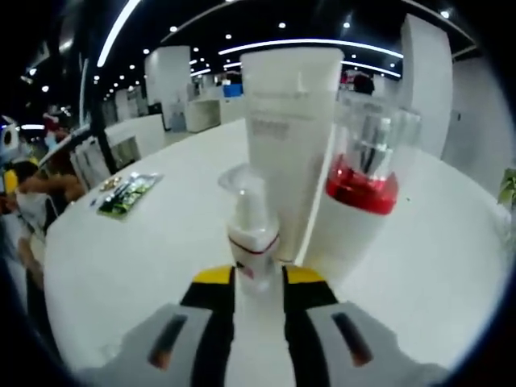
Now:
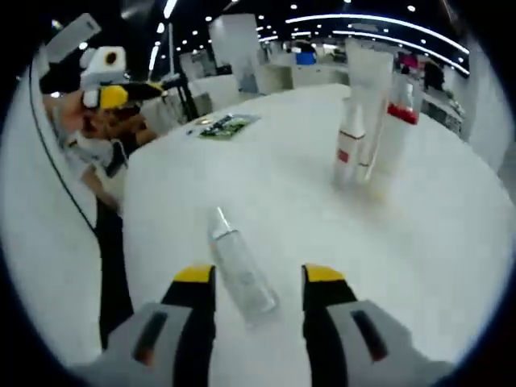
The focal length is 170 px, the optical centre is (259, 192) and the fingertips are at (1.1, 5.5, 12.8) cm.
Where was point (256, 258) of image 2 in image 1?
out of view
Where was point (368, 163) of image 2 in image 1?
[293, 254]
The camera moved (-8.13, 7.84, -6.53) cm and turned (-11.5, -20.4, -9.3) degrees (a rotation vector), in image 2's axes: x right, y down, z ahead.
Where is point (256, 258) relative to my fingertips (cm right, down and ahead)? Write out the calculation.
Match in image 1: out of view, so can't triangulate
Estimated depth ≈ 17.1 cm
Right of the camera ≈ -0.3 cm
Down from the camera ≈ 7.1 cm
Offset = (right, down, depth) - fingertips = (-0.3, 7.1, 17.1) - (1.1, 5.5, 12.8) = (-1.4, 1.6, 4.3) cm
Would closing now pinch that exact spot? no
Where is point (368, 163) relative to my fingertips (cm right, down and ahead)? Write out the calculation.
Match in image 1: (293, 254)
Lens distortion: too large to triangulate
Estimated depth ≈ 19.6 cm
Right of the camera ≈ 15.0 cm
Down from the camera ≈ -4.0 cm
Offset = (right, down, depth) - fingertips = (15.0, -4.0, 19.6) - (1.1, 5.5, 12.8) = (13.9, -9.5, 6.8) cm
Would closing now pinch that exact spot? no
